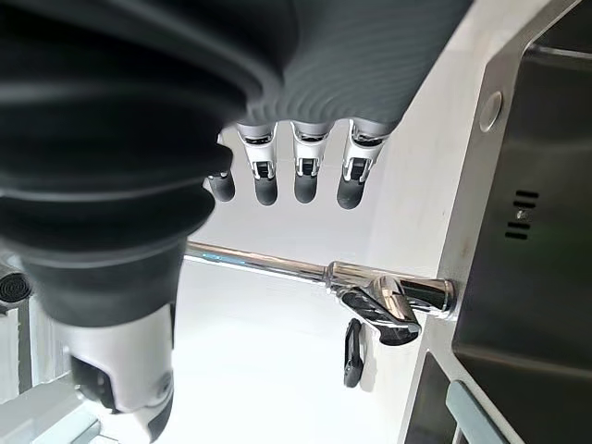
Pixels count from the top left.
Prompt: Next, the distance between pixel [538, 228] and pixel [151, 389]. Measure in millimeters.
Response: 339 mm

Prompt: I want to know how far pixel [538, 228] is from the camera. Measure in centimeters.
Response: 27.1 cm

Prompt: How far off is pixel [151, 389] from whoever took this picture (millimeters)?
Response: 66 mm

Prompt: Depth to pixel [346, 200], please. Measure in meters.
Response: 0.176 m

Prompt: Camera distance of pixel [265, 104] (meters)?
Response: 0.082 m

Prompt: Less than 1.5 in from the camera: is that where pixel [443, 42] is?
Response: no

